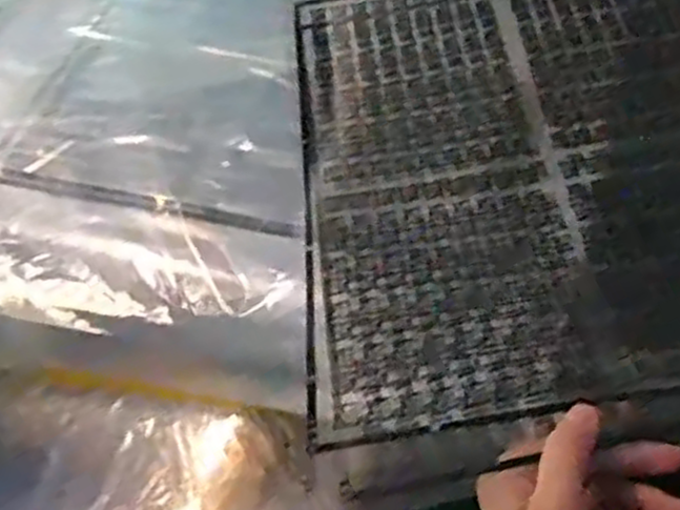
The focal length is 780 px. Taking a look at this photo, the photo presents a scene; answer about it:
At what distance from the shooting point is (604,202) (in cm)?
48.5

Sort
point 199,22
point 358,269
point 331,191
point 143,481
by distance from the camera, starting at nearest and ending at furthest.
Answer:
1. point 358,269
2. point 331,191
3. point 199,22
4. point 143,481

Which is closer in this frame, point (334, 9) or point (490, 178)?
point (490, 178)

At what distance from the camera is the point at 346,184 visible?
0.532m

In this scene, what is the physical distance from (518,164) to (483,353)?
0.162 m

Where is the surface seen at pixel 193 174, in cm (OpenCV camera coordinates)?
(-9.5, -5.6, 57.3)

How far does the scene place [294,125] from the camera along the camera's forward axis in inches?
22.58

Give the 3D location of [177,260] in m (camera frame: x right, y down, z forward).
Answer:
(-0.099, 0.003, 0.534)

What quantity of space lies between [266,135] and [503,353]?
10.06 inches

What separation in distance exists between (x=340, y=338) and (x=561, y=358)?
0.120 meters

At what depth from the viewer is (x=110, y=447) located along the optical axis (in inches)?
34.26

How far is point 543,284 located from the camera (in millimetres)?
447

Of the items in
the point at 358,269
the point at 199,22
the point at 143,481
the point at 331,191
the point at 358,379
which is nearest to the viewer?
the point at 358,379

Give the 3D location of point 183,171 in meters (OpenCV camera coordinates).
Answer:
(-0.103, -0.057, 0.577)

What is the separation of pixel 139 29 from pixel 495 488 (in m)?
0.481

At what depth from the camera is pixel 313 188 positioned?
534 mm

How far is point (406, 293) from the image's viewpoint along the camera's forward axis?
45.3 centimetres

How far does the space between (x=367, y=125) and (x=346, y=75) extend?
2.16 inches

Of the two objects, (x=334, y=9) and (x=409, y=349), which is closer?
(x=409, y=349)

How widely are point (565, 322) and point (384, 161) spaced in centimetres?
18.2

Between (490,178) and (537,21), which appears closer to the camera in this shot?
(490,178)

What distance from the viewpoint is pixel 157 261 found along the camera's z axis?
21.14 inches

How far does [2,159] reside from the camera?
0.620 meters
